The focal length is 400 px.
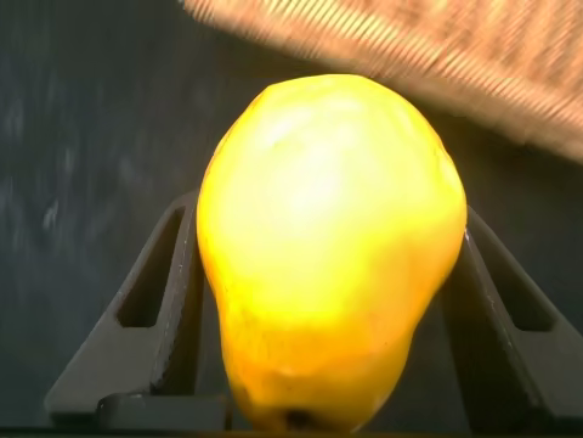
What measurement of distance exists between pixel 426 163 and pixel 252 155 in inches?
1.52

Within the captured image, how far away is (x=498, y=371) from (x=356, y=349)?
37mm

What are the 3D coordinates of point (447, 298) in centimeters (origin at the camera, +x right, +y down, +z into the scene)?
(4.5, 2.3, 11.4)

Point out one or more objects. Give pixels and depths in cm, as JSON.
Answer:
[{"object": "fruit", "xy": [327, 248], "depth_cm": 7.3}]

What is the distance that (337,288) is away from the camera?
0.072 meters

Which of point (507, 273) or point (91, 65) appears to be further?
point (91, 65)

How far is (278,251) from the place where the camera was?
7.5cm

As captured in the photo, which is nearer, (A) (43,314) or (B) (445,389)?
(A) (43,314)

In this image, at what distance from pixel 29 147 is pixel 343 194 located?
0.728 feet

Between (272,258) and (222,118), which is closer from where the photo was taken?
(272,258)

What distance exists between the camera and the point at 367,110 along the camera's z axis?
0.285ft

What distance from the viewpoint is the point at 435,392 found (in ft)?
0.871

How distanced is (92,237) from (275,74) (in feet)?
0.475

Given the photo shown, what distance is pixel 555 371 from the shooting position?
76mm

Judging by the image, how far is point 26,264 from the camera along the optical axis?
0.238 m

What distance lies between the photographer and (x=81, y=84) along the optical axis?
21.9cm

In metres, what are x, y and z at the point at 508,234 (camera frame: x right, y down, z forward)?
(0.135, 0.010, 0.246)

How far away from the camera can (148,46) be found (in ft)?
0.710
